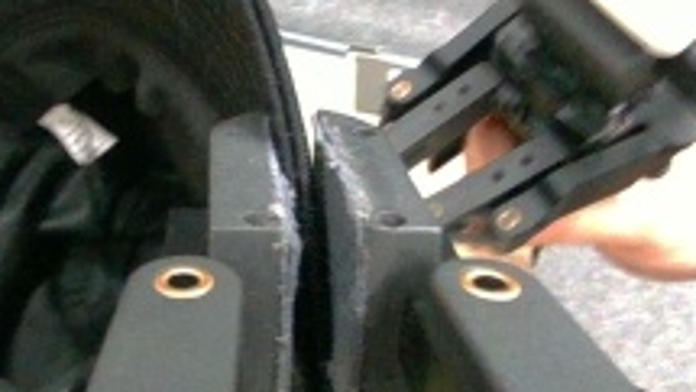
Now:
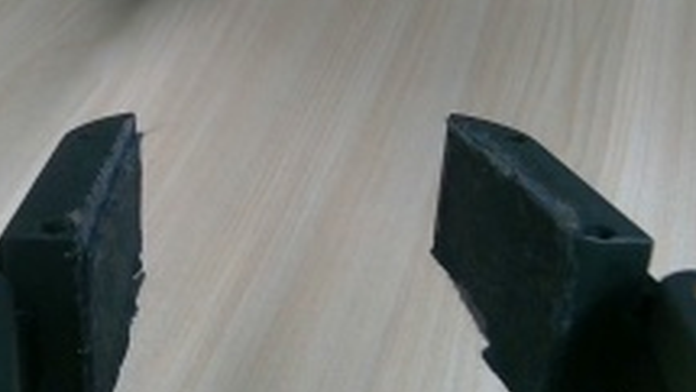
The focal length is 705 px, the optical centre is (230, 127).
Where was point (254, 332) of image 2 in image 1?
out of view
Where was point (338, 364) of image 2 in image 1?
out of view
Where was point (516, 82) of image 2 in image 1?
out of view
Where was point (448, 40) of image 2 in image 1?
out of view
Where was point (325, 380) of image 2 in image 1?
out of view
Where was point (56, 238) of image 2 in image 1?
on the gripper
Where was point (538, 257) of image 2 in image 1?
on the gripper
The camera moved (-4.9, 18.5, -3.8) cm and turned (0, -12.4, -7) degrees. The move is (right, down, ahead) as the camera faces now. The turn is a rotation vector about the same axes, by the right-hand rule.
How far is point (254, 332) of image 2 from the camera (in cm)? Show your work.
Same point in image 1: out of view, so can't triangulate
Depth by eye ~ 19.8 cm
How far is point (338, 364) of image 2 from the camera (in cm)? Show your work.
Same point in image 1: out of view, so can't triangulate
Depth by eye ~ 19.2 cm
